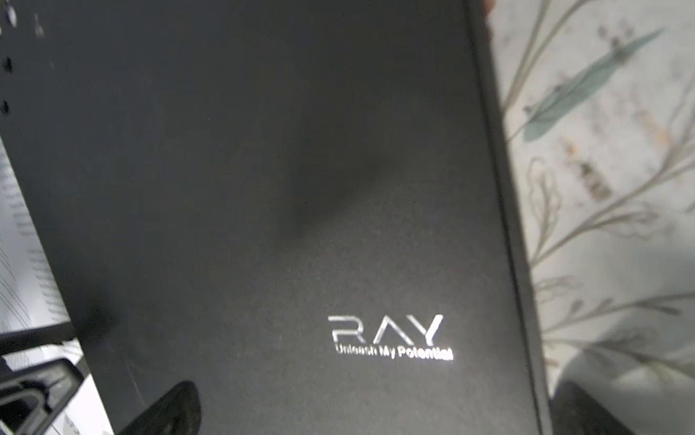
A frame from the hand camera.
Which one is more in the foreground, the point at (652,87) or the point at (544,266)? Closer: the point at (652,87)
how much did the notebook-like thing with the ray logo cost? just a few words can't tell from the photo
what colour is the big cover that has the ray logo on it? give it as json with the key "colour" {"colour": "black"}
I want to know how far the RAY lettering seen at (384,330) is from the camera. 11.2 centimeters, roughly.
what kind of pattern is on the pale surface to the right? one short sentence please it has a botanical pattern of leaves and thin branching stems.
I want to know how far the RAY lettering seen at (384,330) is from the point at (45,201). Roughly 21.4 centimeters in a straight line.
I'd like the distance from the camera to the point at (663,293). Around 7.2 centimeters.
